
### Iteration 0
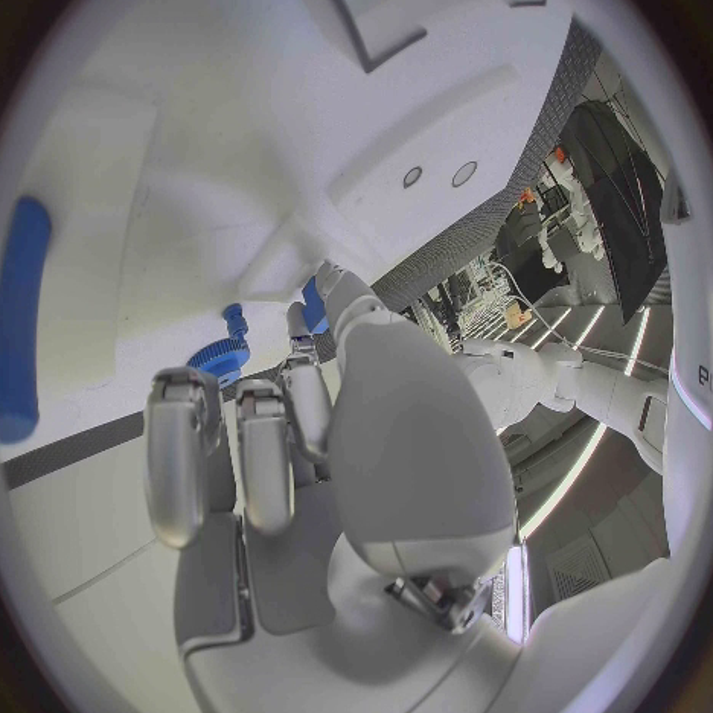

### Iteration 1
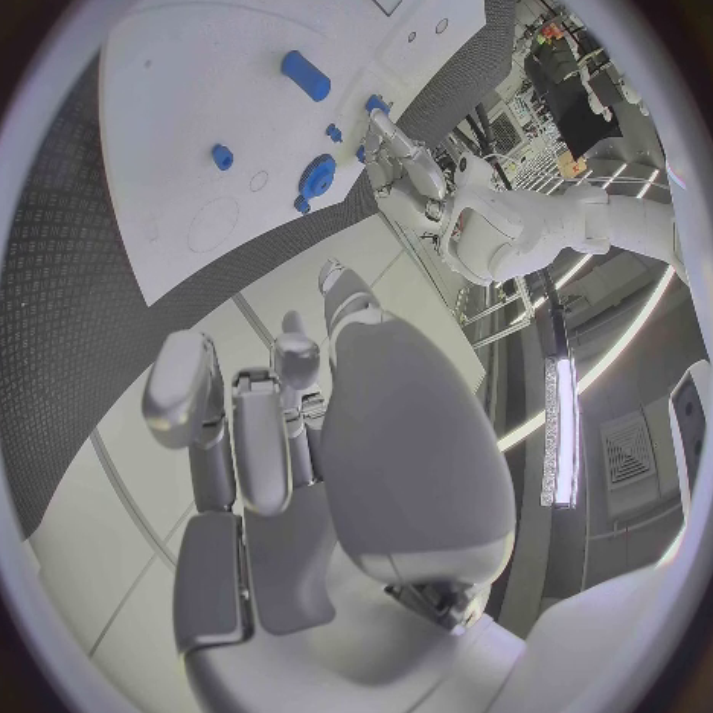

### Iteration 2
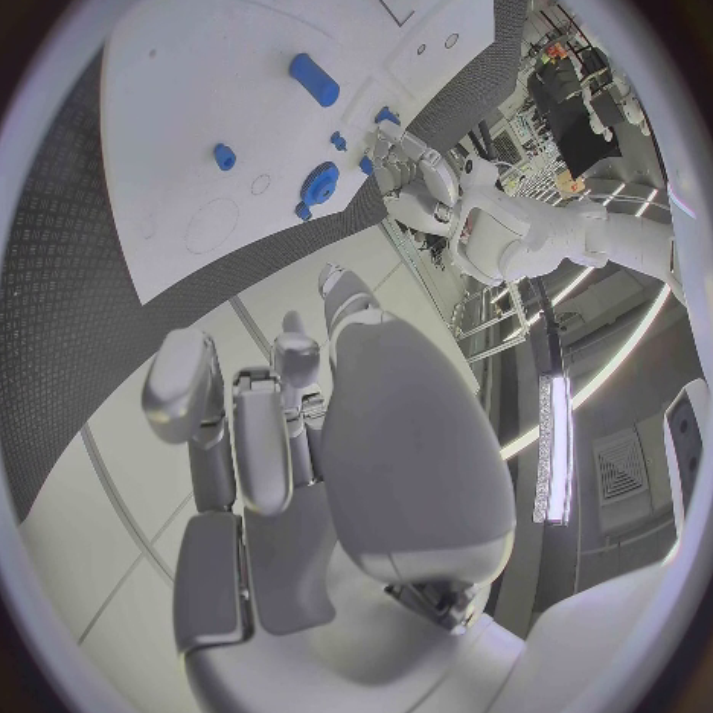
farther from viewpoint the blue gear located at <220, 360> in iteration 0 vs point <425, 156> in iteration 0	blue gear located at <220, 360> in iteration 0
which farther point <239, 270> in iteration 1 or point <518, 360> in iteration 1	point <518, 360> in iteration 1
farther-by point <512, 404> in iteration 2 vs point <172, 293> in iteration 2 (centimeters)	196.0
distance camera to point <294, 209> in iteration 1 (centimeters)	29.8
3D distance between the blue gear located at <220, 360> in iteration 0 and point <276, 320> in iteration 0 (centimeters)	6.0
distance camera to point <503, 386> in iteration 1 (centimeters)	223.7
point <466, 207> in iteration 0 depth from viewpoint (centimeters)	16.8
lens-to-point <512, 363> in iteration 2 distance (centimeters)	235.0
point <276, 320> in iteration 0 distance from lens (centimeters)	18.5
